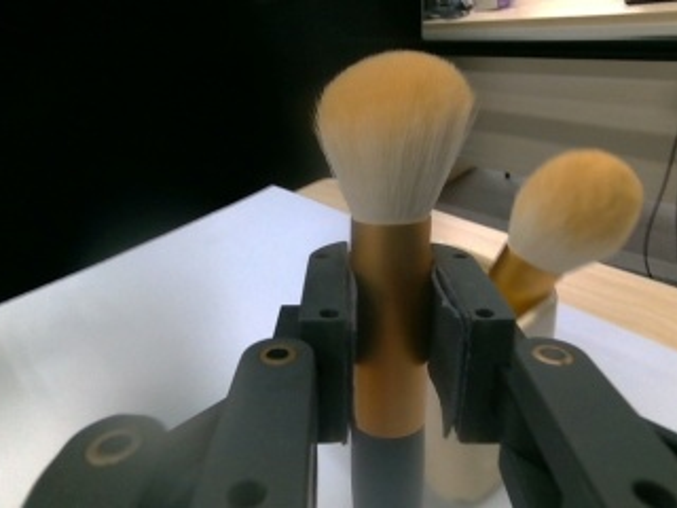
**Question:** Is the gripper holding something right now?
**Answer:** Yes, it is.

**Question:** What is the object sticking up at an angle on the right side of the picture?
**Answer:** It is a soft, fluffy makeup brush standing in a light-coloured holder.

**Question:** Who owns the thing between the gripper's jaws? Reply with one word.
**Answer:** Unknown

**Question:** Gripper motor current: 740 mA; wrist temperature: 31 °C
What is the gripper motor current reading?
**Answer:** The gripper motor current reads 740 mA.

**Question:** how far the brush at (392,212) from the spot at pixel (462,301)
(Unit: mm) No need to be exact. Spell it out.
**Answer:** twenty-one millimetres

